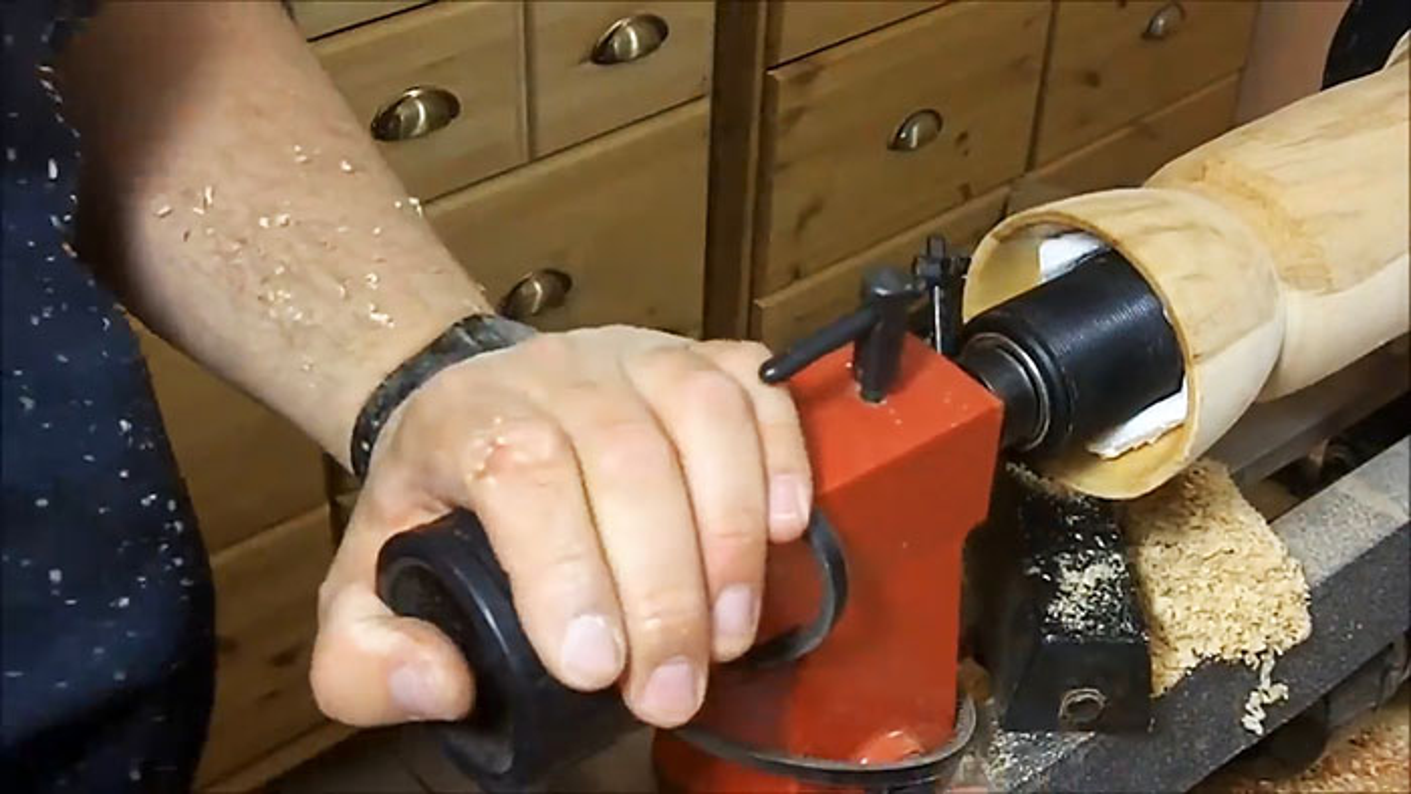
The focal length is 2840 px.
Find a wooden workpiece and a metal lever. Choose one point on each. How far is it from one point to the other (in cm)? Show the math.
Wooden workpiece: at (1246, 260), depth ≈ 105.6 cm
Metal lever: at (863, 337), depth ≈ 102.7 cm
Offset across the image ≈ 14.7 cm
Depth offset = 105.6 − 102.7 = 2.9 cm
Straight-line distance = √(offset across the image² + depth offset²) = √(14.7² + 2.9²) = 15.0 cm
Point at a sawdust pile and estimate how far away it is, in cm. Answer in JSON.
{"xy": [1212, 577], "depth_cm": 126.9}
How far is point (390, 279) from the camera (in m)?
1.169
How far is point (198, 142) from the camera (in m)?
1.223
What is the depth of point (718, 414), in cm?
101.6
